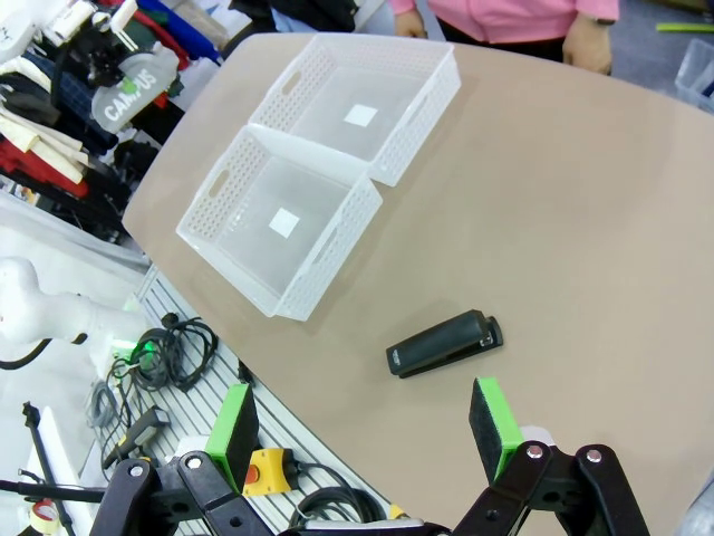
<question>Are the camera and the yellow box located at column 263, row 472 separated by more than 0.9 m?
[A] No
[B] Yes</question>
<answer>A</answer>
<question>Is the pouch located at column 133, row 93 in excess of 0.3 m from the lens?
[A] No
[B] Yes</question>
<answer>B</answer>
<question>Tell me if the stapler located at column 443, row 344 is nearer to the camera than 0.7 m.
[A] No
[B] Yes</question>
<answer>B</answer>
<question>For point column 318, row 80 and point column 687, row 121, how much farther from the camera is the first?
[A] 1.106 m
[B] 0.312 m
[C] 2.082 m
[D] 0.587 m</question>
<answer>B</answer>
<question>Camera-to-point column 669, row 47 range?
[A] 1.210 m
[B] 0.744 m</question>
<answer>A</answer>
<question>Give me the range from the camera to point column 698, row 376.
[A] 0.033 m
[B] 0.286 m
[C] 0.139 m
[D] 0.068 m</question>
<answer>B</answer>
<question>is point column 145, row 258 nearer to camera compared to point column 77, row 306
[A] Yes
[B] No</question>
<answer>B</answer>
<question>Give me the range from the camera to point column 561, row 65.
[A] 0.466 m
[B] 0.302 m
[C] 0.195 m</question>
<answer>A</answer>
